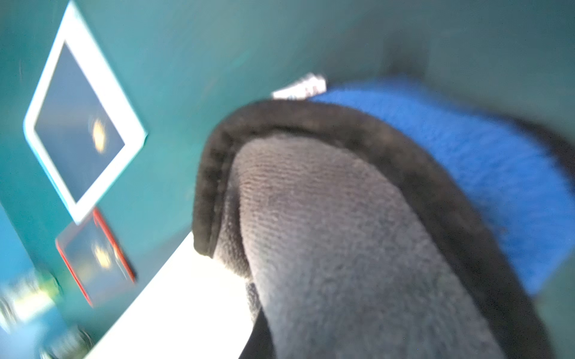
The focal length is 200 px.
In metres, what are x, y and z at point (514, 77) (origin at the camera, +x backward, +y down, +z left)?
(-0.129, -0.056, -0.147)

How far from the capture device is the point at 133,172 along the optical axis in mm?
290

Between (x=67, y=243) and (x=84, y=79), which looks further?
(x=67, y=243)

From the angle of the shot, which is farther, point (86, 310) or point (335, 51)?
point (86, 310)

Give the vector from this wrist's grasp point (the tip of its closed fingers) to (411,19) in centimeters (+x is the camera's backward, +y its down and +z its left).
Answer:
(-4.6, -15.0, -8.7)

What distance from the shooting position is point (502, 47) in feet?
0.421

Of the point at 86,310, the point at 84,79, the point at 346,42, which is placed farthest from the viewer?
the point at 86,310

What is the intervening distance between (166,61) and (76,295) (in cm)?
58.1

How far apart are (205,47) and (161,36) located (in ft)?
0.202

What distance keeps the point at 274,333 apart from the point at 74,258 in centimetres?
60.0

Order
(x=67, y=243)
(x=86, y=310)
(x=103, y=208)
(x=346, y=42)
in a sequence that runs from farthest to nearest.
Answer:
(x=86, y=310) > (x=67, y=243) > (x=103, y=208) > (x=346, y=42)

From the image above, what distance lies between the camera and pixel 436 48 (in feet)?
0.459

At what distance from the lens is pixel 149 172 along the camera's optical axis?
0.277m

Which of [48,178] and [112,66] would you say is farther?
[48,178]

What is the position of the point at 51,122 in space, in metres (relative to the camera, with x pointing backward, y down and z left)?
(-0.341, -0.076, 0.400)

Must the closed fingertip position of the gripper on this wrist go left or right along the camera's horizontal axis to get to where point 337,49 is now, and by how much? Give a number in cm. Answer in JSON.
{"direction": "right", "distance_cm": 4.0}

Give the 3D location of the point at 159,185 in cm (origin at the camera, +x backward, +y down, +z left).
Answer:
(-27.6, 1.8, 17.6)

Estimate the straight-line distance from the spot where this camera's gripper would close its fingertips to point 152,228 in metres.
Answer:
0.293

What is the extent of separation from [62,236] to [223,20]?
1.800ft

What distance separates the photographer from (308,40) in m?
0.169

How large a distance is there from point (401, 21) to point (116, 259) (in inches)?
20.20

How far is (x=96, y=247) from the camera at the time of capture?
0.381 m

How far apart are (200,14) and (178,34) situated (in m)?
0.034

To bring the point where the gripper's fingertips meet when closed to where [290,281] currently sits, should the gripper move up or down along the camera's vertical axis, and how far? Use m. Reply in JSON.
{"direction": "up", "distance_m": 0.023}

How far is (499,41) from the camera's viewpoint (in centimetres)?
12.8

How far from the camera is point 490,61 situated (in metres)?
0.132

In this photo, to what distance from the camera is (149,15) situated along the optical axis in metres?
0.220
